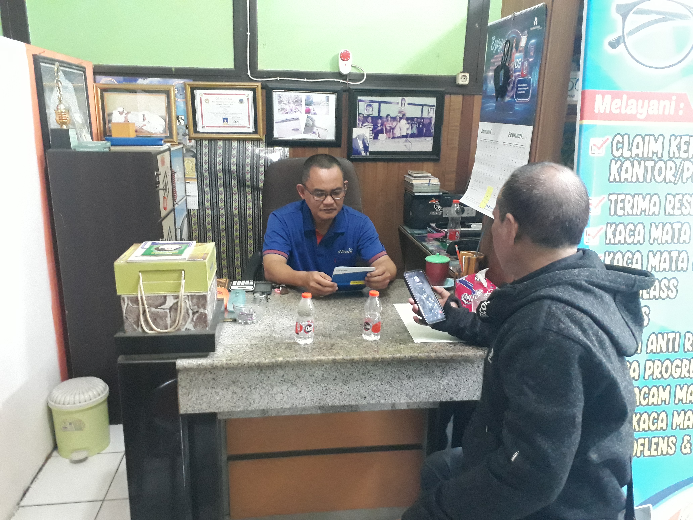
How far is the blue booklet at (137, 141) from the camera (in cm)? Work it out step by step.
Opposite edges: (105, 140), (163, 141)
Real size ≈ 26.0 cm
Apparent size = √((163 - 105)² + (141 - 140)²) = 58 px
Focal length ≈ 540 px
Distance from the camera = focal length · real size / apparent size = 540 · 26.0 / 58 = 242.1 cm
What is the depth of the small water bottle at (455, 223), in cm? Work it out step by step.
Opposite edges: (457, 199), (451, 241)
Real size ≈ 20.6 cm
Apparent size = √((457 - 451)² + (241 - 199)²) = 42 px
Distance from the camera = focal length · real size / apparent size = 540 · 20.6 / 42 = 264.9 cm
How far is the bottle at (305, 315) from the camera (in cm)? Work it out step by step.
Opposite edges: (304, 292), (304, 344)
Real size ≈ 14.6 cm
Apparent size = 344 - 292 = 52 px
Distance from the camera = focal length · real size / apparent size = 540 · 14.6 / 52 = 151.6 cm
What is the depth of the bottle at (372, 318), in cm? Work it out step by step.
Opposite edges: (373, 290), (371, 340)
Real size ≈ 14.9 cm
Apparent size = √((373 - 371)² + (340 - 290)²) = 50 px
Distance from the camera = focal length · real size / apparent size = 540 · 14.9 / 50 = 160.9 cm
